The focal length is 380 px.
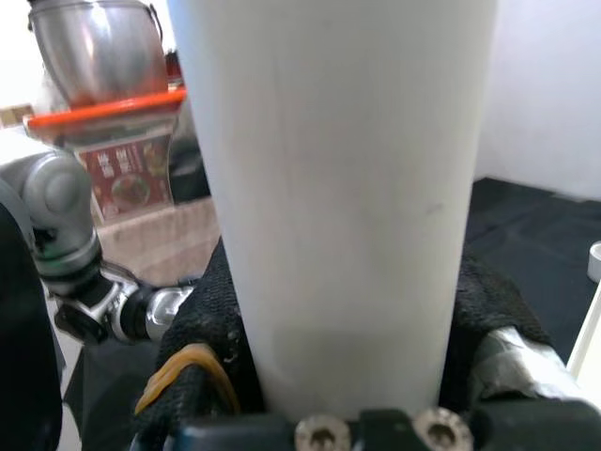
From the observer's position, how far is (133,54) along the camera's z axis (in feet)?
2.106

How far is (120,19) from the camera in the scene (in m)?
0.620

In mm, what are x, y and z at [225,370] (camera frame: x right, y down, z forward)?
(-12, 23, 60)

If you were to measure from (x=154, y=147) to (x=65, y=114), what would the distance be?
0.144m

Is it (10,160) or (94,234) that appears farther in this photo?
(94,234)

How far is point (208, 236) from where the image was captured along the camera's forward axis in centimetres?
76.1

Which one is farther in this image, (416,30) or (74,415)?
(74,415)

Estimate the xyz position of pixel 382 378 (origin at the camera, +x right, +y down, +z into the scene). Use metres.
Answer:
(0.012, 0.024, 0.059)

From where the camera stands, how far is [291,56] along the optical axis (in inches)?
1.75

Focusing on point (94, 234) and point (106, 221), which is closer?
point (94, 234)

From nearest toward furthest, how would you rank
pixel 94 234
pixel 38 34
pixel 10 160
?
1. pixel 10 160
2. pixel 94 234
3. pixel 38 34

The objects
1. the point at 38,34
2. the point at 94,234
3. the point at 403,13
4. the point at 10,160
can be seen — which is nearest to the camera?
the point at 403,13

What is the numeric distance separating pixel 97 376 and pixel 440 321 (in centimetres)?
45.3

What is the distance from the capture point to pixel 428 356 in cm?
5.9

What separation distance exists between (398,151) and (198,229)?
2.397 feet

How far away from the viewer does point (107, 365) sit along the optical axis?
42.2 centimetres

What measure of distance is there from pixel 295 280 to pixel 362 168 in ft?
0.067

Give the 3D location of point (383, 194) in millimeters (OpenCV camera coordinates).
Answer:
(11, -4, 53)

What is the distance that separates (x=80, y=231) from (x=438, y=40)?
14.50 inches

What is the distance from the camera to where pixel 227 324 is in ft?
0.202

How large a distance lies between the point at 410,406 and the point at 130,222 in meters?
0.706

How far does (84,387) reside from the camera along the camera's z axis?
15.72 inches

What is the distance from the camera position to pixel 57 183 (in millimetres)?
310
